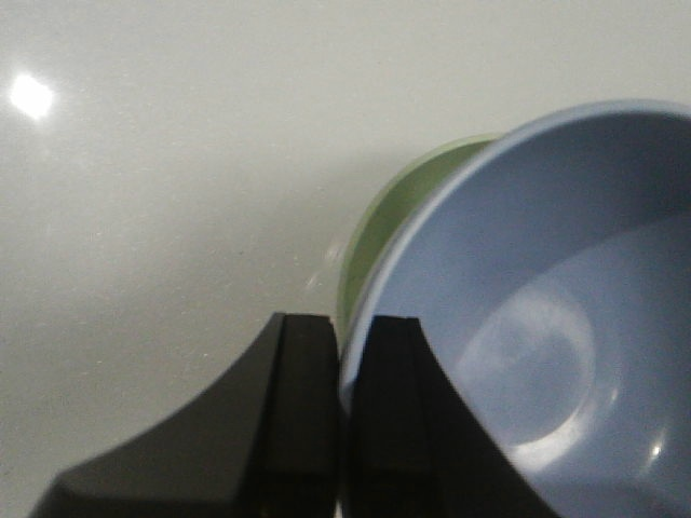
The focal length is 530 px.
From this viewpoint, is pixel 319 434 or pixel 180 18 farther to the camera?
pixel 180 18

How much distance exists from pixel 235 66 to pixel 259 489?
218mm

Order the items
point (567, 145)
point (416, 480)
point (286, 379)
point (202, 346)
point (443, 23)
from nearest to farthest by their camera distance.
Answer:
point (416, 480) < point (286, 379) < point (567, 145) < point (202, 346) < point (443, 23)

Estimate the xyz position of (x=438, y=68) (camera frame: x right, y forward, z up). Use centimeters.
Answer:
(4.6, 26.5, 8.3)

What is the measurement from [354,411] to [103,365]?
176 millimetres

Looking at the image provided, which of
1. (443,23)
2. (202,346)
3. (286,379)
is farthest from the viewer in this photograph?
(443,23)

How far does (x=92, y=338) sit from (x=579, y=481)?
0.19 meters

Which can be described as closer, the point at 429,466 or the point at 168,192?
the point at 429,466

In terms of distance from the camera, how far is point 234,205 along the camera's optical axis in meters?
0.24

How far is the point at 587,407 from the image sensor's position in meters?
0.16

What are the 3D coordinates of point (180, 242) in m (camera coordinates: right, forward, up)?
(-0.074, 0.238, -0.003)

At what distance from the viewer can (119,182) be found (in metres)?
0.24

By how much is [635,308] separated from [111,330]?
0.661 feet

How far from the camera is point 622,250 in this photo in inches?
6.28

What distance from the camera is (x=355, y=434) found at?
0.08 m

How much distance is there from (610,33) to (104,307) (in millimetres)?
283

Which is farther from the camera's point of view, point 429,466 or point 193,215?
point 193,215

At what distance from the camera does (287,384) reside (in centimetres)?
9.0

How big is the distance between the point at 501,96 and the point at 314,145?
98 mm

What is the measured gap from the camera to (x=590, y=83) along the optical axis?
275 mm

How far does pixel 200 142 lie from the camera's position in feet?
0.81

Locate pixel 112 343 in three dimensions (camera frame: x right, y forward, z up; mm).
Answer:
(-100, 229, -47)

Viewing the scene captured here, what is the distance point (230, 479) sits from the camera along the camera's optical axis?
0.203ft
